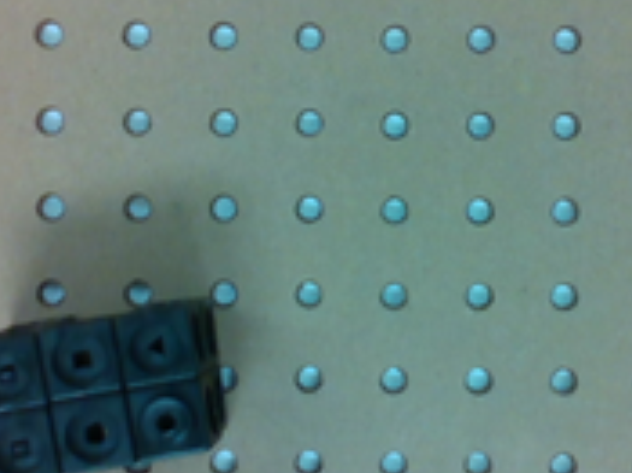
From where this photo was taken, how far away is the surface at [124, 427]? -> roughly 29.2 centimetres
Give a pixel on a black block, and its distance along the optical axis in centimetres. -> [84, 406], 29.3 centimetres
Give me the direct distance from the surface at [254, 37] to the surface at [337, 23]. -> roughly 2.5 centimetres
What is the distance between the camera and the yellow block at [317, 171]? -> not found
